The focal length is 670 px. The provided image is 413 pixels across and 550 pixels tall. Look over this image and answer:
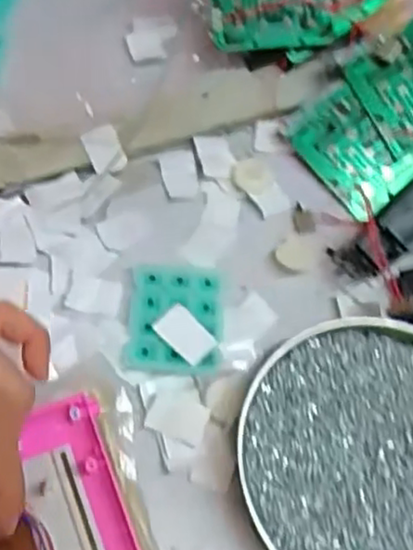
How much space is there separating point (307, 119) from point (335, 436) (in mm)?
185

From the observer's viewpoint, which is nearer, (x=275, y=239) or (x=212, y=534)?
(x=212, y=534)

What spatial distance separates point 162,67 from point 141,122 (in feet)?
0.136

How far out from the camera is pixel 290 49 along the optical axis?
1.360 feet

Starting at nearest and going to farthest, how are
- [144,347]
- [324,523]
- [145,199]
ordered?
[324,523], [144,347], [145,199]

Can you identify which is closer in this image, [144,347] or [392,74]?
[144,347]

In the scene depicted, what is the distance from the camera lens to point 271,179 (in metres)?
0.404

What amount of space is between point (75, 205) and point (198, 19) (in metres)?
0.144

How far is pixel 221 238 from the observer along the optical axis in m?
0.381

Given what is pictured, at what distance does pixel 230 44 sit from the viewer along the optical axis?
0.400 metres

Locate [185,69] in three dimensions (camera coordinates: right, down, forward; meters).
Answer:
(-0.014, -0.128, 0.418)

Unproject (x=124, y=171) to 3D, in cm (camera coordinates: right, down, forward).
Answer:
(-4.8, -6.1, 38.9)

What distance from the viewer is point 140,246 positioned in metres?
0.374

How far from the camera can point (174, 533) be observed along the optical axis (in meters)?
0.325

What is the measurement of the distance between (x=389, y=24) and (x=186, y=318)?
21.5 cm

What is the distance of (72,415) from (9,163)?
16.4 cm

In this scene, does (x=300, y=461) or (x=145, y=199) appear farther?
(x=145, y=199)

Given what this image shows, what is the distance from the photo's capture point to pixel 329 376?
0.350 meters

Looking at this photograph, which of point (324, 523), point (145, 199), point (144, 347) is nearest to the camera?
point (324, 523)

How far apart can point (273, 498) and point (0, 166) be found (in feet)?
0.763

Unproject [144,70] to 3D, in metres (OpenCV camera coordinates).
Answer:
(-0.039, -0.128, 0.417)

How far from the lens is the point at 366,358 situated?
354 mm

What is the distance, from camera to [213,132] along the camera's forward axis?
41.3cm
